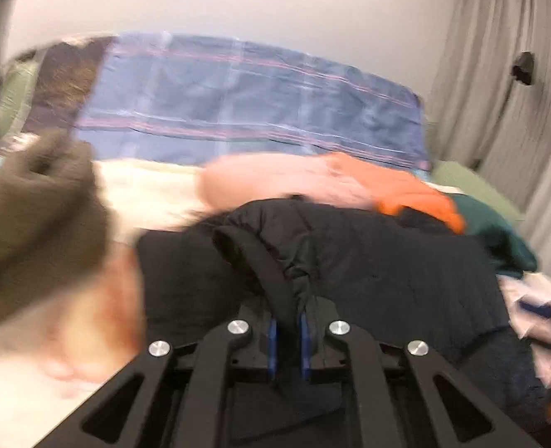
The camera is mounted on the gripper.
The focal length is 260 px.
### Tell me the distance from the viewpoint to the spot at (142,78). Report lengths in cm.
73.1 cm.

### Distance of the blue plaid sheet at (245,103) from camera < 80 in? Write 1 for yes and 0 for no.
1

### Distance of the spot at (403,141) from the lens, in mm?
1058 mm.

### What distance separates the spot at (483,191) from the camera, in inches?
33.8 in.

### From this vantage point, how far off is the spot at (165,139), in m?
0.758 m.

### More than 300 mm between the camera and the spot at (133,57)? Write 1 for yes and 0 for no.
1

